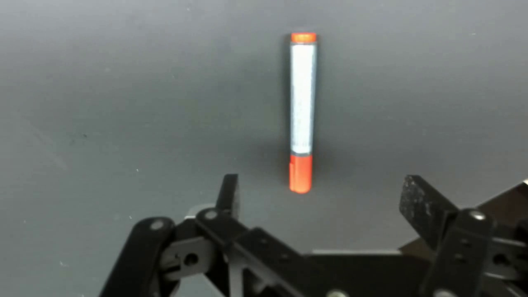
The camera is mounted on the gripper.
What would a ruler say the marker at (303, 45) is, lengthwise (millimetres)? Maybe 128 millimetres.
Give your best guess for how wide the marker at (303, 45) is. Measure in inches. Close to 0.7 inches.
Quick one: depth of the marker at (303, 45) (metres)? Close to 0.206 metres.
